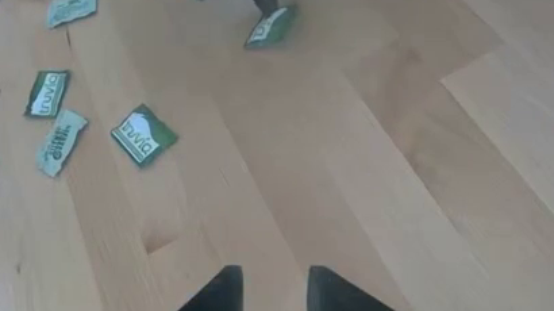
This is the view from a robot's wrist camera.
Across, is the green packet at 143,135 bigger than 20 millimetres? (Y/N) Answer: Y
